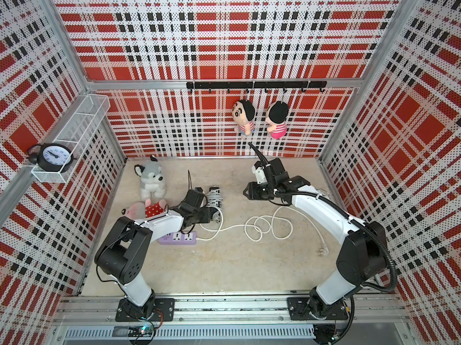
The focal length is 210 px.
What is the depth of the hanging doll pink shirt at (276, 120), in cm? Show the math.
Actual size ≈ 17.6 cm
Edges: (275, 139), (277, 100)
Size in pixels = √((277 - 275)² + (139 - 100)²) = 39 px
Depth = focal length × actual size / size in pixels = 210 × 17.6 / 39 = 94.8 cm
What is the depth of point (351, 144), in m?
1.037
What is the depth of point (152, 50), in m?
0.823
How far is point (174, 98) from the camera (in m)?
0.988
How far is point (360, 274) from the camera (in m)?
0.448
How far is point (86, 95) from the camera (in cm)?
88.8
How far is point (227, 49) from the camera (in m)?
0.825
